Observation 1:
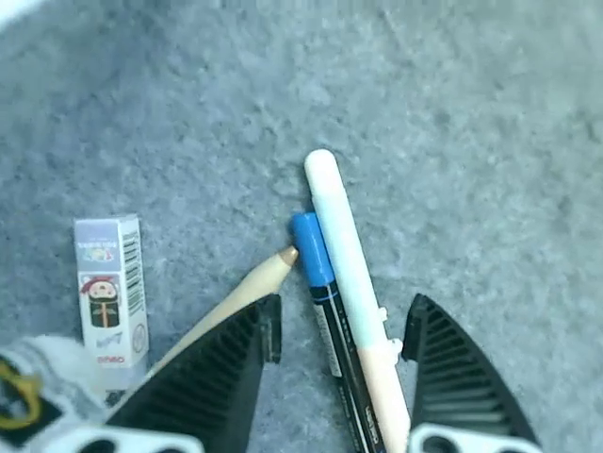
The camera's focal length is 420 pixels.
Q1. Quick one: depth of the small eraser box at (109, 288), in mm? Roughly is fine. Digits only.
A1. 143

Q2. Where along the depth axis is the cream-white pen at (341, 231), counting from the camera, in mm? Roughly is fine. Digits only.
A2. 149

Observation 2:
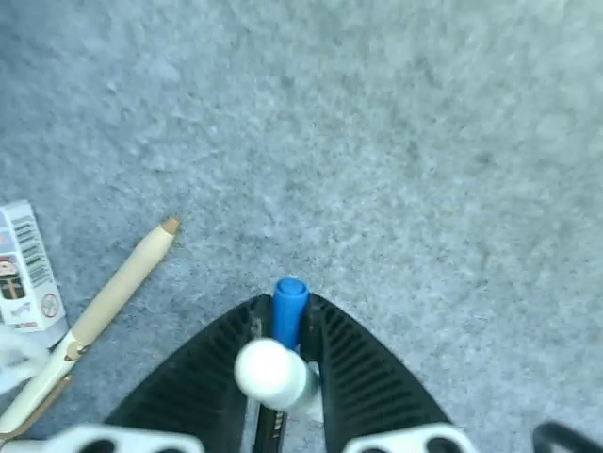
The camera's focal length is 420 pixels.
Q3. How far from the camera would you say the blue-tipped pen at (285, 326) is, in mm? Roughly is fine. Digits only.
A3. 127

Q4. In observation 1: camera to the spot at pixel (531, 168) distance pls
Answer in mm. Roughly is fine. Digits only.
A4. 157

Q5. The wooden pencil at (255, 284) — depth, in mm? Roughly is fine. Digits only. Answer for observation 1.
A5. 153

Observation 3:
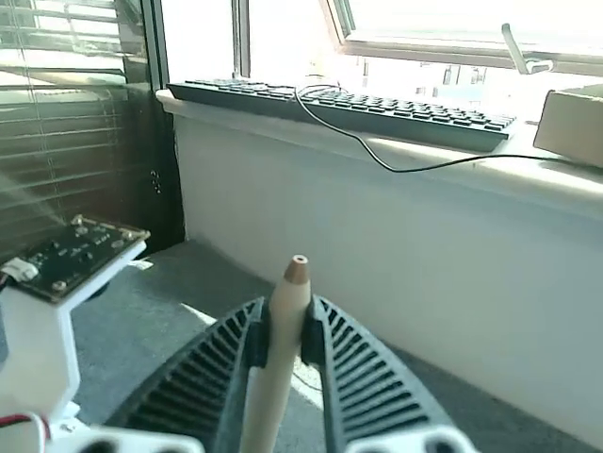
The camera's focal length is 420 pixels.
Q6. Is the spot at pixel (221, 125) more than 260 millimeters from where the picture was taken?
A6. yes

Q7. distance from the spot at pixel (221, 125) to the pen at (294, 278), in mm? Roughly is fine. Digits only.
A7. 542

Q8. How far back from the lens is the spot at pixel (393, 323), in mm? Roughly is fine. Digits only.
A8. 545

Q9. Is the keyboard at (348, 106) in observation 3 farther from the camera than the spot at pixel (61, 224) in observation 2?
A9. yes

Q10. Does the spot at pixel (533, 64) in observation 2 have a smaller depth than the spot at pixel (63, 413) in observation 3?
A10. no

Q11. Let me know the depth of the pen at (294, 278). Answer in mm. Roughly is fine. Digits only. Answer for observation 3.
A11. 127

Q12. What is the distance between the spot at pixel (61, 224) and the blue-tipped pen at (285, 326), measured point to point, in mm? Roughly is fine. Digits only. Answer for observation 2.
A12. 112

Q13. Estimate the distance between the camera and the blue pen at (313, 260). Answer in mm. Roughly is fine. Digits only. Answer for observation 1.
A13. 151

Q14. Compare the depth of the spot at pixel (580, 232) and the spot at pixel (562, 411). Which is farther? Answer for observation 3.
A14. spot at pixel (562, 411)

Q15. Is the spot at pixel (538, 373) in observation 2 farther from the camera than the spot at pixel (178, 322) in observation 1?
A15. yes

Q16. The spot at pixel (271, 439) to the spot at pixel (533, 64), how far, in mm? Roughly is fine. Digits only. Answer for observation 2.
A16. 163

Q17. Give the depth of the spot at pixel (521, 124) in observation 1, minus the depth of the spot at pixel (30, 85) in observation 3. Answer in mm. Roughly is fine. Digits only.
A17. -409

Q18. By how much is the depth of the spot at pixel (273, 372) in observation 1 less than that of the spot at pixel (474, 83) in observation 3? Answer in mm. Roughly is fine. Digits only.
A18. 626

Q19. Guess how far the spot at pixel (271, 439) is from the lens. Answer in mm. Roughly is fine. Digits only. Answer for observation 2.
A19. 129

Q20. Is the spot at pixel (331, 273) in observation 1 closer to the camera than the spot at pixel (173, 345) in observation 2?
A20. yes

